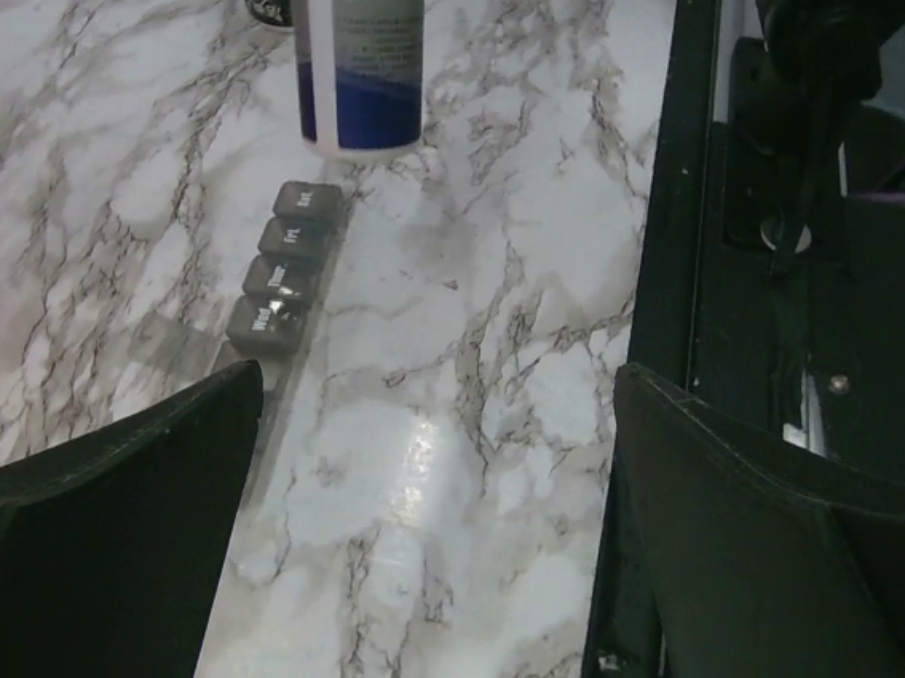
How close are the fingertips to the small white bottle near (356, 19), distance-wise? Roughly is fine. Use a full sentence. The gap between the jaw tips and the small white bottle near (356, 19) is about 15 centimetres.
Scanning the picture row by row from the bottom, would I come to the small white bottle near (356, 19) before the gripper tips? No.
